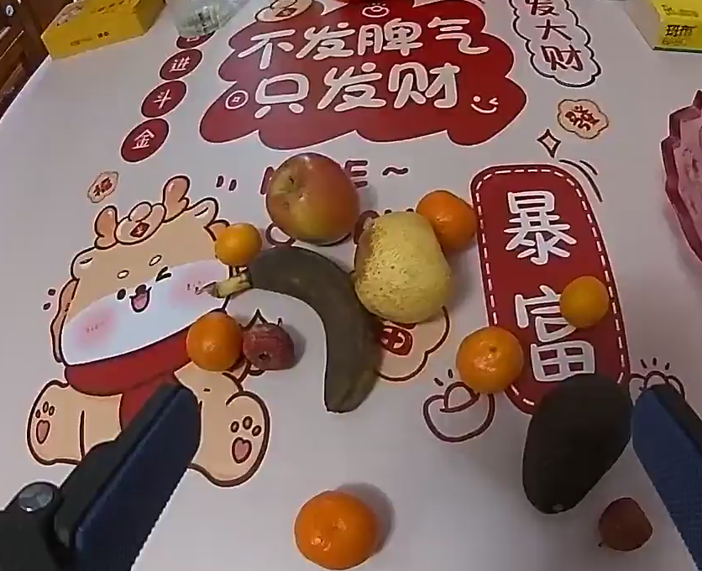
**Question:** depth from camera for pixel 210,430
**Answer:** About 0.330 m.

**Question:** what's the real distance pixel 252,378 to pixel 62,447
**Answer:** About 0.165 m.

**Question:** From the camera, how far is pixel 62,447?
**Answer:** About 0.335 m.

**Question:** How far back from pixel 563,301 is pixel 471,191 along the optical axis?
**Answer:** About 0.084 m.

